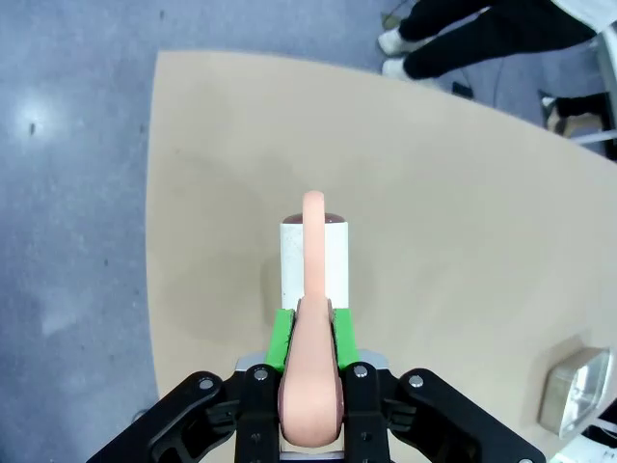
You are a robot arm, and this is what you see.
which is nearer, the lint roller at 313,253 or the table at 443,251 The lint roller.
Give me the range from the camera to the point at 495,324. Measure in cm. Roughly 37.1 cm.
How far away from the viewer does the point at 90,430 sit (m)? Roughly 0.903 m.
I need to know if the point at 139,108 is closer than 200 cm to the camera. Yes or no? Yes.
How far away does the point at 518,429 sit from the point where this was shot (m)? Roughly 0.408 m.
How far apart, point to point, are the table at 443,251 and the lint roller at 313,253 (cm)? Roughly 22.1 cm.
